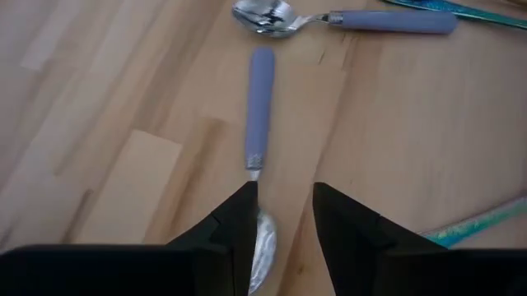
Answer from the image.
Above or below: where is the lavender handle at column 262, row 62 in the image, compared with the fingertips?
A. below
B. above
B.

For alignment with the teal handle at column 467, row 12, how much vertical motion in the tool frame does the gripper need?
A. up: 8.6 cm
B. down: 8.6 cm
A.

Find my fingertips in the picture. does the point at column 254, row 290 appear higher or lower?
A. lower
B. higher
A.

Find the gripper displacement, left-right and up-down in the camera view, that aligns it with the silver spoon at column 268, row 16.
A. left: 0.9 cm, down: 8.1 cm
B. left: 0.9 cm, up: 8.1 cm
B.

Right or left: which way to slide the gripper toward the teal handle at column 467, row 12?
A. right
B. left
A.

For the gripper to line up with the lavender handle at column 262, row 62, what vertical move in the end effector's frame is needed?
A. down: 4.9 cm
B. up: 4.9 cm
B.

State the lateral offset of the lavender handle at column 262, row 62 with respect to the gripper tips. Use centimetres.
left: 1.3 cm

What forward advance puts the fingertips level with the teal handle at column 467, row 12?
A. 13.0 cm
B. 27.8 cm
A.

